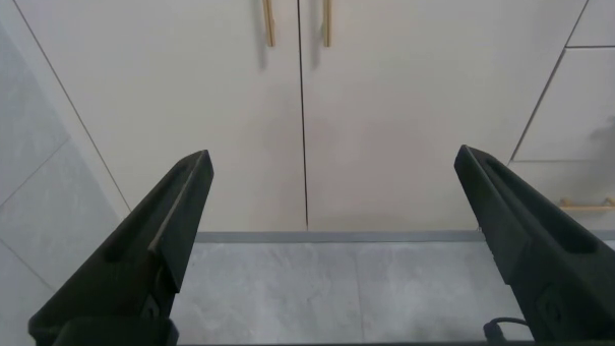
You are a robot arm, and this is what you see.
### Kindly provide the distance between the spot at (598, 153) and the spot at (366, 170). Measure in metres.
0.448 m

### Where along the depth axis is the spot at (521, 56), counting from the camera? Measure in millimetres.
501 mm

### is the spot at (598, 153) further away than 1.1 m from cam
no

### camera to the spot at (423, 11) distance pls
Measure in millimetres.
463 mm

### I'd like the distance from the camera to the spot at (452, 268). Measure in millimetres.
822 mm

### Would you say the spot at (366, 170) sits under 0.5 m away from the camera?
no

